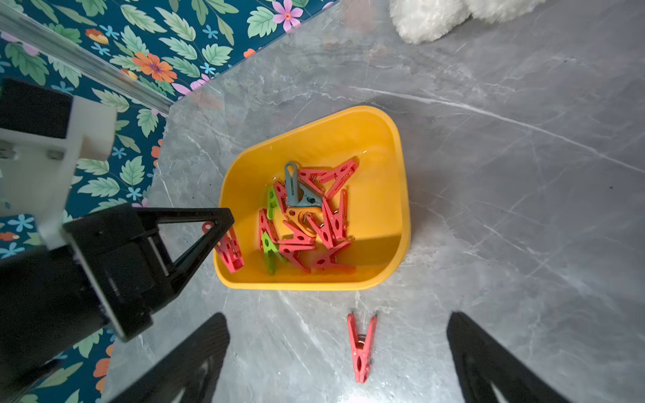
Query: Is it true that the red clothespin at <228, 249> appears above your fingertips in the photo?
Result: yes
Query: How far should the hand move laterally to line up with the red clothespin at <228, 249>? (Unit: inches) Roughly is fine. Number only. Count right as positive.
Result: -4
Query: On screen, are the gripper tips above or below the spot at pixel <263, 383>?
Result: above
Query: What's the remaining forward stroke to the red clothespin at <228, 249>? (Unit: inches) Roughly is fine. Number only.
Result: 5
